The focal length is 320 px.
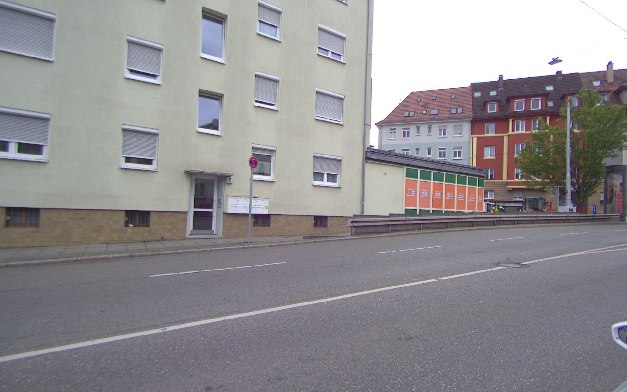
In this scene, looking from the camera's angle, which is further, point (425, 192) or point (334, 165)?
point (425, 192)

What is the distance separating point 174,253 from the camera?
8.87 m

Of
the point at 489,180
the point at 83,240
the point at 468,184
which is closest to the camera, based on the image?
the point at 83,240

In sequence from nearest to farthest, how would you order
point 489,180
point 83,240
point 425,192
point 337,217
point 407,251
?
point 407,251, point 83,240, point 337,217, point 425,192, point 489,180

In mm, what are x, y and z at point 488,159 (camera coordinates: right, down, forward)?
(25671, -5597, 47879)

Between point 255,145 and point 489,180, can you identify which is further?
point 489,180

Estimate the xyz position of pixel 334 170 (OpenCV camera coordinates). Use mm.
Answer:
(895, -1303, 15513)

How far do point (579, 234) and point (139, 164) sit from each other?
1782 centimetres

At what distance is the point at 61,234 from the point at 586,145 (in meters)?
34.0

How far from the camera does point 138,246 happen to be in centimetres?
961

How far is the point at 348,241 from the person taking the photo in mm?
11512

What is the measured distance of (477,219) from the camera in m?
18.5

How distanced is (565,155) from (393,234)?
69.5ft

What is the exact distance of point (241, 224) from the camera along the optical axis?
12869 mm

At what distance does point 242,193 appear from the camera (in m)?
12.8

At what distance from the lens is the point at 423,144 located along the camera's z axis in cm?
5130

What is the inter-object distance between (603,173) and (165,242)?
117 feet

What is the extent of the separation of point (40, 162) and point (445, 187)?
19.2 metres

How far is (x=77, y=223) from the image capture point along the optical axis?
10053mm

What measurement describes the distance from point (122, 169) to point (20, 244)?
3.36 m

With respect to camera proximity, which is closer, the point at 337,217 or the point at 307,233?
the point at 307,233

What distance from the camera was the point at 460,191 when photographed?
20733mm

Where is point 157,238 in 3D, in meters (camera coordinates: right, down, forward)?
(-5.45, 1.32, 11.08)
